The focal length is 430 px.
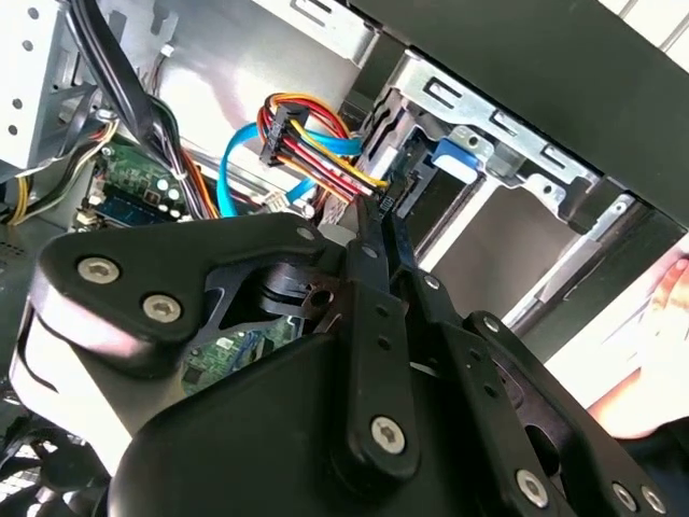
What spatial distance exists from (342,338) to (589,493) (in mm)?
55

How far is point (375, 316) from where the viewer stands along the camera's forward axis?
90 millimetres

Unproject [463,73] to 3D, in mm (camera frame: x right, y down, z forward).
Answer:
(36, -55, 128)

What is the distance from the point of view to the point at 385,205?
15.7 centimetres

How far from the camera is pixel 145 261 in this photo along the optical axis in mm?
77

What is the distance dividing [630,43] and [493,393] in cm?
11.2

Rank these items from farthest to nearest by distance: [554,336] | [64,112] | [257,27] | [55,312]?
1. [257,27]
2. [64,112]
3. [554,336]
4. [55,312]

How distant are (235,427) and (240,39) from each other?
0.918ft

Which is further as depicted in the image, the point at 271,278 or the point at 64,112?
the point at 64,112

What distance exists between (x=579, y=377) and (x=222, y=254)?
17.72 inches

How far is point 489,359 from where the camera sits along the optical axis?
95mm

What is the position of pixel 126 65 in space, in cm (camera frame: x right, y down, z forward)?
(-9.0, -7.9, 17.4)

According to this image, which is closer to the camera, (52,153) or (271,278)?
(271,278)

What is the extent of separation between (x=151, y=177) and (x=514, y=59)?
0.266m

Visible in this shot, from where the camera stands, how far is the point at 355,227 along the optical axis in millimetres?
138

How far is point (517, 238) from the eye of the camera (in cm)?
23.1

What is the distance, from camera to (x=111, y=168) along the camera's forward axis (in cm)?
30.8

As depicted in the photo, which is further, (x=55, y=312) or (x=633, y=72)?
(x=633, y=72)

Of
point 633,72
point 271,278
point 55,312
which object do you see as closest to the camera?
point 55,312

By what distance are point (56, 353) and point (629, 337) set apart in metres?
0.468

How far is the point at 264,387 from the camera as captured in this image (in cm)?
7.0

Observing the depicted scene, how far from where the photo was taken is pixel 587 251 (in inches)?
6.43

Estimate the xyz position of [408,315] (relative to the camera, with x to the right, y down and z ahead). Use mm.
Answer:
(18, 16, 117)
